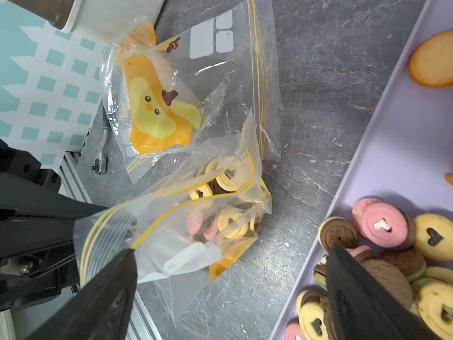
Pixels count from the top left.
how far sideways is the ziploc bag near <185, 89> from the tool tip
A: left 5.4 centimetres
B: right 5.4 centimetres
A
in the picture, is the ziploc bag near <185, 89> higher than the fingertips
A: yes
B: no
A
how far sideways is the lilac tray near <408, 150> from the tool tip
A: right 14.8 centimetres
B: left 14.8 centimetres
A
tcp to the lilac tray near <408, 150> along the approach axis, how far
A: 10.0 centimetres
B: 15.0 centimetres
A
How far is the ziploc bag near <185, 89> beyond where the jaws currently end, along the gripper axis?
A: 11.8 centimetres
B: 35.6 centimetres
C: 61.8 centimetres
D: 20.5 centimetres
D
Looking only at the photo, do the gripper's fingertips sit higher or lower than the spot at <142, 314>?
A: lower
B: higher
B
